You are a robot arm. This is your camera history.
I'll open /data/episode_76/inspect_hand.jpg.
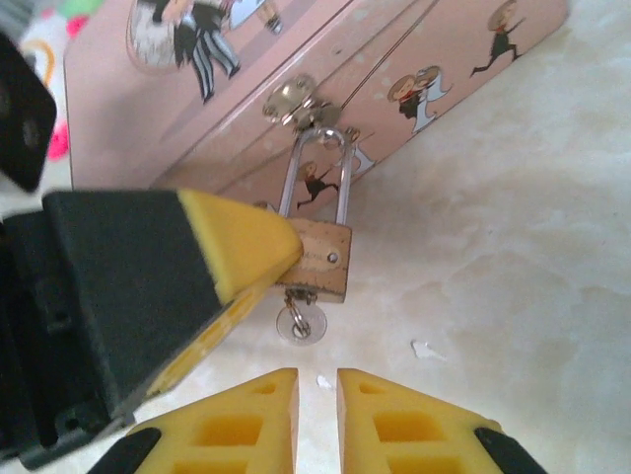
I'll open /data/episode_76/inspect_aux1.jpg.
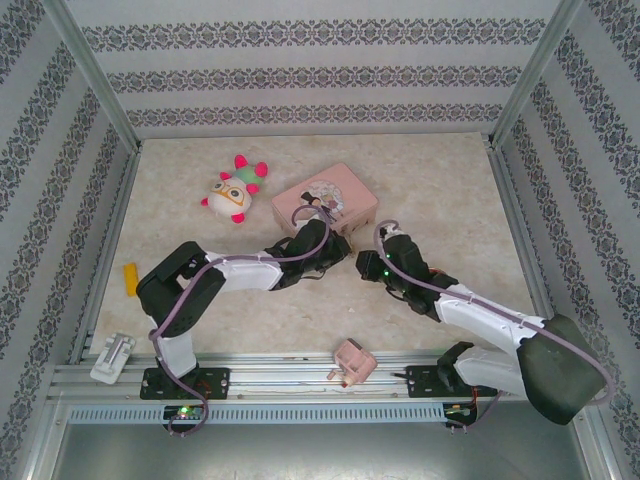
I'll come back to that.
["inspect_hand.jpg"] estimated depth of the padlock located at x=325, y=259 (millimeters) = 131
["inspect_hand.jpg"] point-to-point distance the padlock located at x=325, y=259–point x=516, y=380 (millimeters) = 89
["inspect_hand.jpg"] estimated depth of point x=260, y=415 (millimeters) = 69
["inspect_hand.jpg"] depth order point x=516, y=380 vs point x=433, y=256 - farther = point x=433, y=256
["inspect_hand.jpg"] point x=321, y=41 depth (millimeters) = 132
